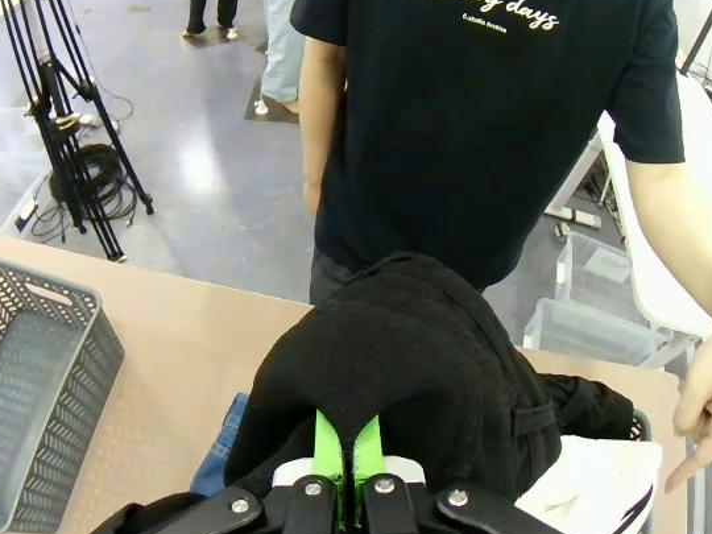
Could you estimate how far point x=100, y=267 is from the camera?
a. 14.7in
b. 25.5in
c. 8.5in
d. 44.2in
b
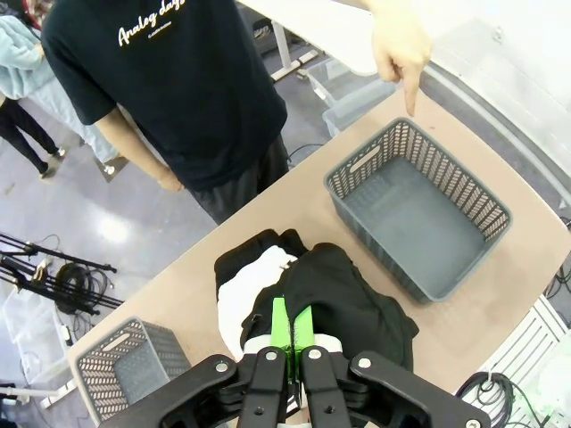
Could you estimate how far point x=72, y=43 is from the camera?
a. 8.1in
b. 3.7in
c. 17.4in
c
